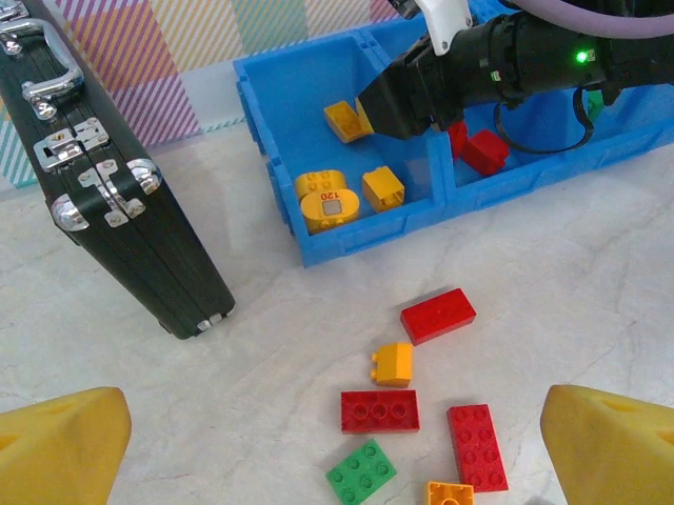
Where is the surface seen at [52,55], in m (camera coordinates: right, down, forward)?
(-0.213, -0.152, 0.313)

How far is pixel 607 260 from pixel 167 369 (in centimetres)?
45.8

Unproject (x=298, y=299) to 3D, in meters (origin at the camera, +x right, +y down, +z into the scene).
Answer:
(-0.034, 0.047, 0.427)

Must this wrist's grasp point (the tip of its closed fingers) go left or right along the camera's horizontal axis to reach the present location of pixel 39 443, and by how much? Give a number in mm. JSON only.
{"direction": "left", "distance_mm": 48}

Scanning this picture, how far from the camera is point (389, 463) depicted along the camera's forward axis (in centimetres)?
32.4

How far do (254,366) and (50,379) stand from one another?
0.20m

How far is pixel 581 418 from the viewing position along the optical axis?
80 millimetres

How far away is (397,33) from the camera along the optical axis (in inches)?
19.41

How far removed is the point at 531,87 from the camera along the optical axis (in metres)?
0.28

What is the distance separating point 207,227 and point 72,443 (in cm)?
42.6

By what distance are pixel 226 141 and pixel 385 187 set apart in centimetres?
24.2

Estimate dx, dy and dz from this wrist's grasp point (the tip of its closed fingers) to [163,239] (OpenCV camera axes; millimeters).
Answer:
(-115, -45, 189)

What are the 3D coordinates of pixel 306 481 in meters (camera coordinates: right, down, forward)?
(-0.020, 0.187, 0.337)

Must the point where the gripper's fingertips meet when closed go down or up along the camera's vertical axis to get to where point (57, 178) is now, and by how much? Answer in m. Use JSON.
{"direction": "up", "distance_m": 0.079}

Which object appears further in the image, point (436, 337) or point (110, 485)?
point (436, 337)

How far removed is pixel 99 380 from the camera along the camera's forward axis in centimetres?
39.3

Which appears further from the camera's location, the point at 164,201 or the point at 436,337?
the point at 436,337

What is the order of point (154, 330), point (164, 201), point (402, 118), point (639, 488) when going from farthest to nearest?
point (154, 330) > point (402, 118) > point (164, 201) > point (639, 488)

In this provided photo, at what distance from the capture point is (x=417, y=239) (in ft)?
1.50

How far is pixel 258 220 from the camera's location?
1.593 feet

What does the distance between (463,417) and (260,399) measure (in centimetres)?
17.7

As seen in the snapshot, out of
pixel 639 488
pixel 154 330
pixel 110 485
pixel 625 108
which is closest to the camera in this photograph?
pixel 639 488

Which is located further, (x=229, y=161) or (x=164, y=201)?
(x=229, y=161)

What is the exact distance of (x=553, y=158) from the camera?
431 mm

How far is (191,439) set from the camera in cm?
36.0

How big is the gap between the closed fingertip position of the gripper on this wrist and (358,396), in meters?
0.27

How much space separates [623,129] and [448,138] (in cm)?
29.9
